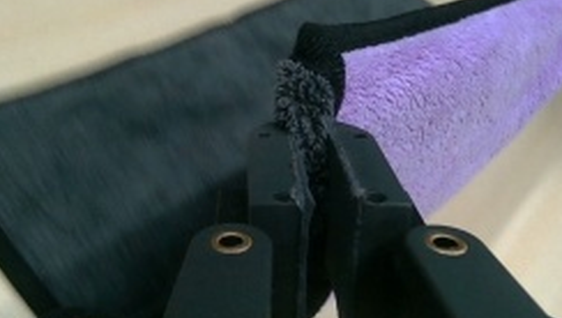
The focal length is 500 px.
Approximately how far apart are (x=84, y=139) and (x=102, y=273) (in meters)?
0.072

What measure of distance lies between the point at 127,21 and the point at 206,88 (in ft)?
0.252

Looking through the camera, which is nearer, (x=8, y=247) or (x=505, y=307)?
(x=505, y=307)

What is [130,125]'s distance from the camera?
0.255m

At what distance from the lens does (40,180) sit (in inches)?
8.65

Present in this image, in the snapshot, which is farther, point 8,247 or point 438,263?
point 8,247

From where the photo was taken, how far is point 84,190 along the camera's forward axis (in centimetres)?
22.3

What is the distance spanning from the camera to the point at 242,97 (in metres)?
0.293

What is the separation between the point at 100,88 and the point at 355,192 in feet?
0.721

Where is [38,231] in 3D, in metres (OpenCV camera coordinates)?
(-0.101, 0.030, 0.205)

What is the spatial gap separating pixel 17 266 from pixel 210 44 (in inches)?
7.15

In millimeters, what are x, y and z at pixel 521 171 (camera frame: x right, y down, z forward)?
(153, 8, 325)

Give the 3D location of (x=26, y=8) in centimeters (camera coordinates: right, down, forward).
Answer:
(-15.7, -9.3, 29.7)

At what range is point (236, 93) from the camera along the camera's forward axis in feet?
0.966

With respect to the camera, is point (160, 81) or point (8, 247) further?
point (160, 81)

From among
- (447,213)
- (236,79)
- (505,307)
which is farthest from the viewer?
(236,79)

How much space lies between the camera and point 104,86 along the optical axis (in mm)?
269

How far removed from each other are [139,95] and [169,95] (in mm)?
17

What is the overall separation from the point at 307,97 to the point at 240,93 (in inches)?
6.41

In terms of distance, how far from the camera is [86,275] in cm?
19.9

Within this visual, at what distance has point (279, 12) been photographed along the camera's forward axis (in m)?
0.368

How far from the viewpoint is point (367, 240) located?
0.263 ft

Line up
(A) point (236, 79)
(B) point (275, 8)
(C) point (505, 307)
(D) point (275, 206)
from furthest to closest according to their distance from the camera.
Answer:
(B) point (275, 8)
(A) point (236, 79)
(D) point (275, 206)
(C) point (505, 307)
